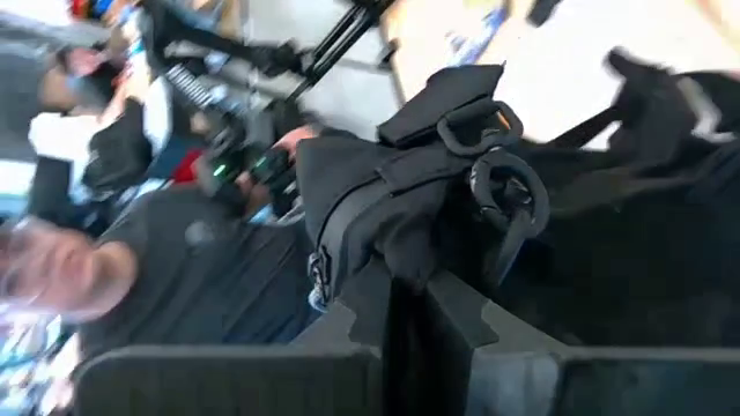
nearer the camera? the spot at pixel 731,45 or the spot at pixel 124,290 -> Comparing the spot at pixel 731,45 and the spot at pixel 124,290, the smaller distance from the camera belongs to the spot at pixel 731,45.
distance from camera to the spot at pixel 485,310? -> The estimated depth of the spot at pixel 485,310 from the camera is 7.1 cm.
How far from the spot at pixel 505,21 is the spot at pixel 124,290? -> From the spot at pixel 124,290 to the spot at pixel 505,21 it is 83.4 cm.
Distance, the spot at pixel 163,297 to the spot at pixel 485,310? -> Between the spot at pixel 163,297 and the spot at pixel 485,310, the distance is 78.2 cm.
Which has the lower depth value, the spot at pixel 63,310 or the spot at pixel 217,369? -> Of the spot at pixel 63,310 and the spot at pixel 217,369, the one in front from the camera's view is the spot at pixel 217,369.
